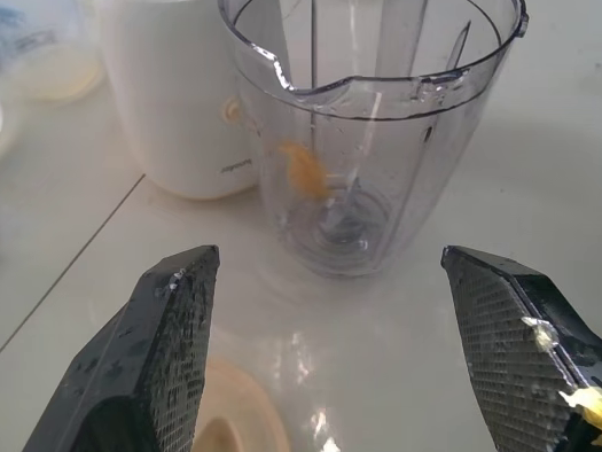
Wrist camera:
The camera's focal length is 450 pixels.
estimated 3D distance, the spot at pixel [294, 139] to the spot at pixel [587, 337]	6 inches
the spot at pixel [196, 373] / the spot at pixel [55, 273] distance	11 inches
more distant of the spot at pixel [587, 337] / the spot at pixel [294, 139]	the spot at pixel [294, 139]
